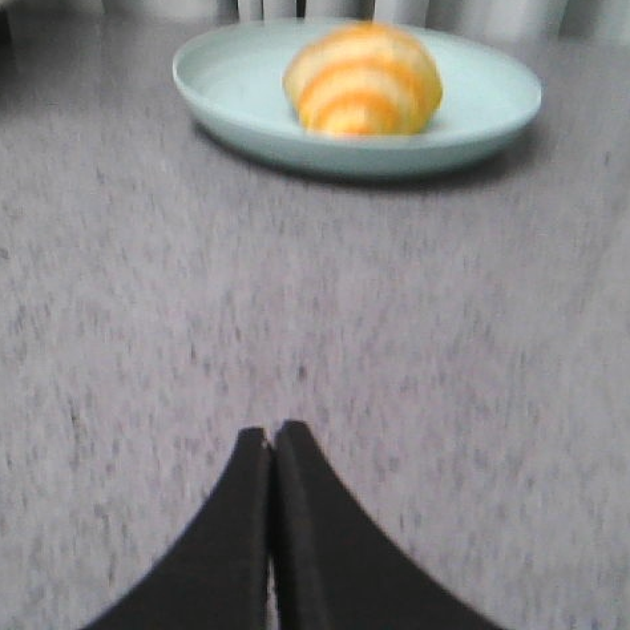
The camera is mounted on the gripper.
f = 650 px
To aim the arm at the teal plate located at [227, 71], jog it 2.7cm to the left and 6.0cm up.
From the current fingertip position, the bread is reached by moving 4.6cm to the right, 5.7cm up and 24.0cm forward.
The remaining forward travel before the fingers are even with the teal plate is 34.1cm.
